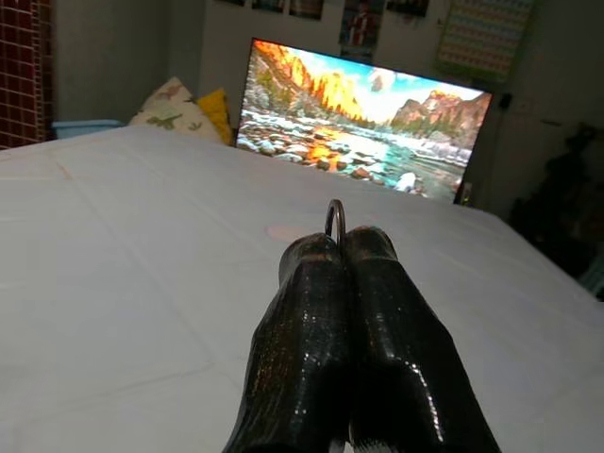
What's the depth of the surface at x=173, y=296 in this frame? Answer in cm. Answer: The camera is 28.0 cm from the surface at x=173, y=296.
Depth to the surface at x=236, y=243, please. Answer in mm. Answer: I'd say 384 mm.
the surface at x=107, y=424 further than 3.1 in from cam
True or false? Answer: true
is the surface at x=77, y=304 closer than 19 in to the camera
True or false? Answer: true
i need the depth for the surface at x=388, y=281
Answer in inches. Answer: 2.7 in.
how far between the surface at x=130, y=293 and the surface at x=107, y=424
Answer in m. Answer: Looks like 0.108 m.
